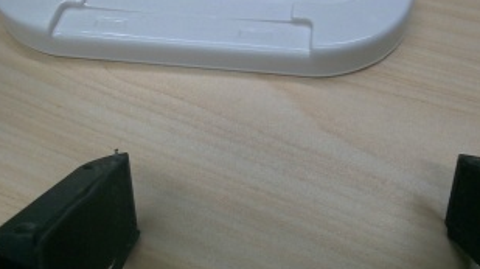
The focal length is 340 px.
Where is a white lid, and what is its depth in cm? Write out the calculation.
Position in the image: (202, 28)
Endpoints: (5, 17), (407, 17)
Apparent size = 407 − 5 = 402 px
True size ≈ 14.5 cm
Distance from the camera = focal length × true size / apparent size = 340 × 14.5 / 402 = 12.3 cm
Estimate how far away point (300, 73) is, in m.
0.121
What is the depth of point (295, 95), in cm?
12.0
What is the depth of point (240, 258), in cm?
9.4
